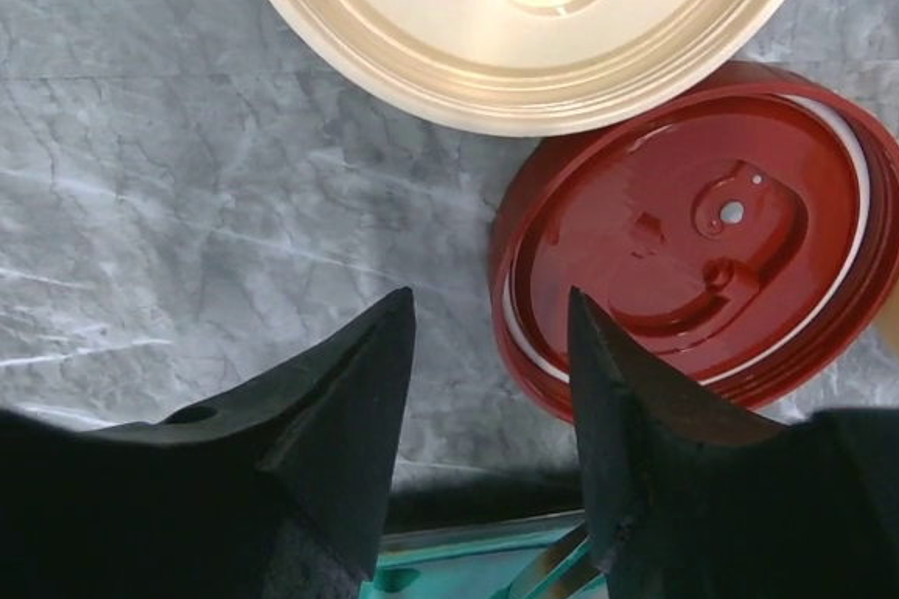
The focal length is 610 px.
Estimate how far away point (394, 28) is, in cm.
12.3
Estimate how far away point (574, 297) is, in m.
0.141
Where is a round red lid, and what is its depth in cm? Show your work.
Pixel: (710, 217)
Endpoints: (498, 338), (879, 177)
Size in pixels = sqrt((879 - 498)^2 + (338 - 177)^2) = 414 px
Physical size ≈ 11.2 cm
Distance = focal length * physical size / size in pixels = 610 * 11.2 / 414 = 16.5 cm
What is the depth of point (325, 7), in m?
0.116
